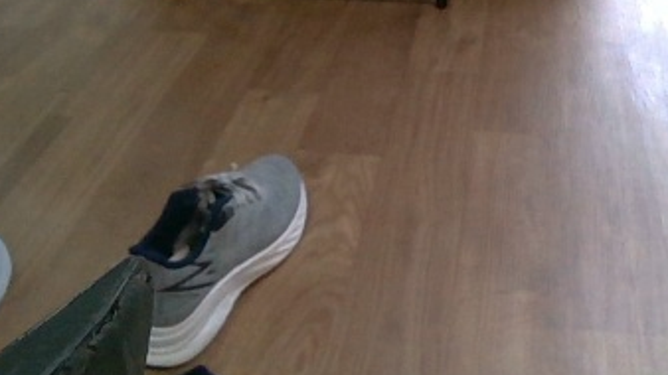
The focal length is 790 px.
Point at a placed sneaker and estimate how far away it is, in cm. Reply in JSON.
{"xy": [228, 227], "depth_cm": 73.2}
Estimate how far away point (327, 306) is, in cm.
75.7
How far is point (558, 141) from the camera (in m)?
0.97
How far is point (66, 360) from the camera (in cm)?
7.7
